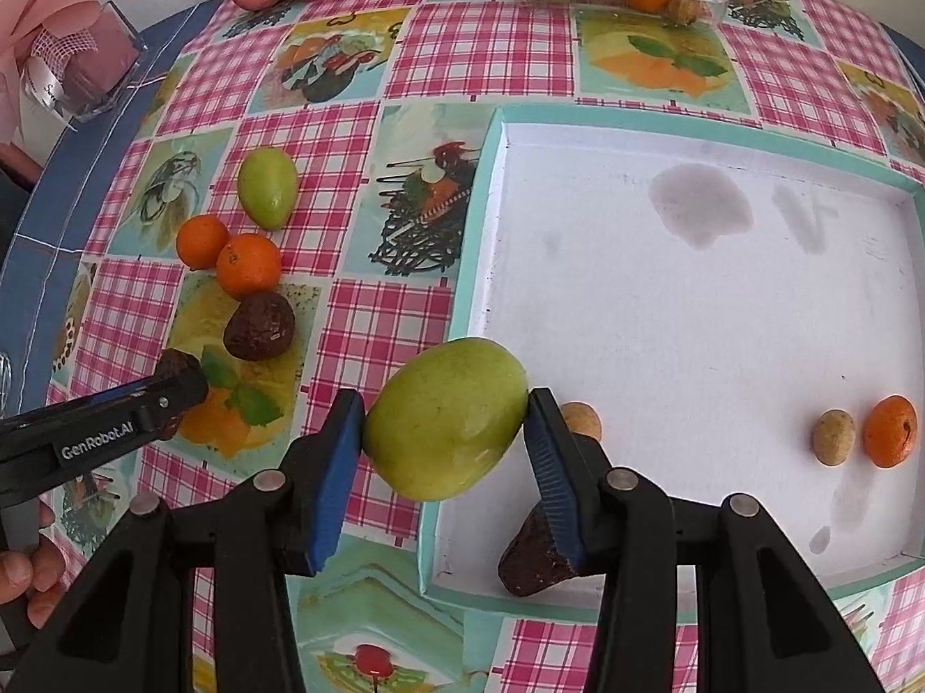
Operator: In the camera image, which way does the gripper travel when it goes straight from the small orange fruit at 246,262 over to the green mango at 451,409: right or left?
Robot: right
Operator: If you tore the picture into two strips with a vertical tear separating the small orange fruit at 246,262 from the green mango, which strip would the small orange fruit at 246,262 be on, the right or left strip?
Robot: left
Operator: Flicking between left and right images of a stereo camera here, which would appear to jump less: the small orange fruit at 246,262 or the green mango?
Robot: the small orange fruit
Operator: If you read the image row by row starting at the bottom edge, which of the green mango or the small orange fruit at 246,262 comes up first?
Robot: the green mango
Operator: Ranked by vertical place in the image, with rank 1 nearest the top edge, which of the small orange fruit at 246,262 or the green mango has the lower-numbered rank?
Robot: the small orange fruit
